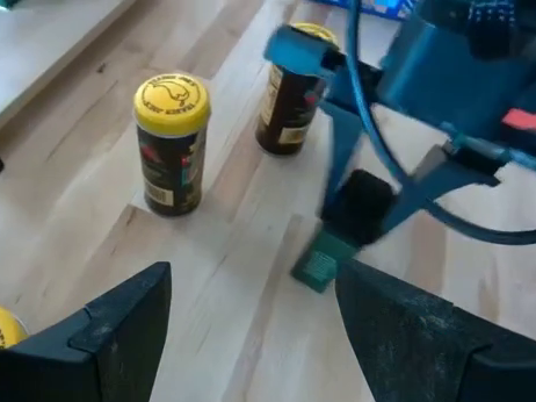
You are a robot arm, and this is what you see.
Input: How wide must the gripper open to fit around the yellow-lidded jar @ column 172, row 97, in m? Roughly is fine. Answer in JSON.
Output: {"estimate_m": 0.04}
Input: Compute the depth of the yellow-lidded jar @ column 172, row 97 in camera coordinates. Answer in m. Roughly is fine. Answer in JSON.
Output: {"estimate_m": 0.23}
